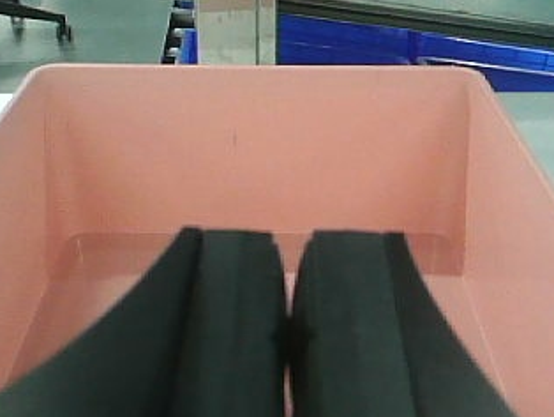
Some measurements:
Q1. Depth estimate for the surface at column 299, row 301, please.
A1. 9.8 centimeters

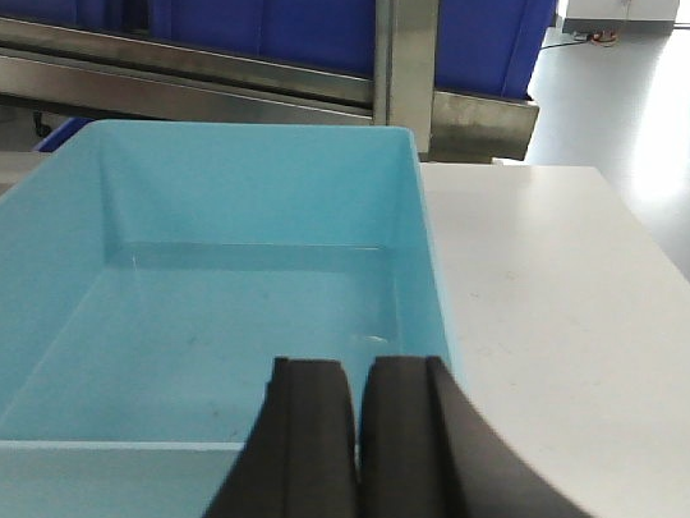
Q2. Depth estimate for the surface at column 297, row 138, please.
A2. 46.8 centimeters

